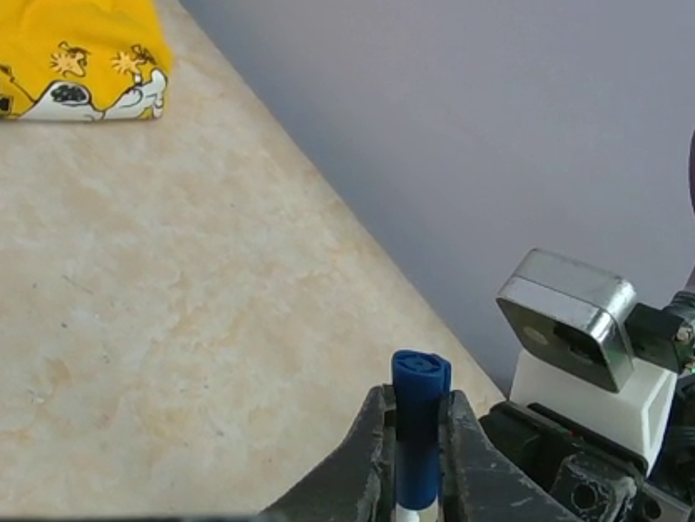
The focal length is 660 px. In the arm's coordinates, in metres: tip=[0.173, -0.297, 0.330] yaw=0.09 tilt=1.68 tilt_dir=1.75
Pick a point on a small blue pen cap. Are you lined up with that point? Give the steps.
Small blue pen cap: at (418, 375)
Spot straight below the gripper: (422, 406)
Offset right in the picture ≈ -0.008 m
Offset up in the picture ≈ -0.001 m
Picture right, in the arm's axes = (cos(yaw), sin(yaw)) = (cos(0.09), sin(0.09)) = (0.996, 0.090)
Picture up, in the arm's axes = (-sin(yaw), cos(yaw)) = (-0.090, 0.996)
Move = offset right × picture right + offset up × picture up = -0.008 × (0.996, 0.090) + (-0.001) × (-0.090, 0.996) = (-0.008, -0.002) m
Goal = tip + move = (0.173, -0.297) + (-0.008, -0.002) = (0.165, -0.299) m
Distance to move = √((-0.008)² + (-0.002)²) = 0.008 m
Lined up (within 0.02 m)? 0.008 < 0.02, so yes
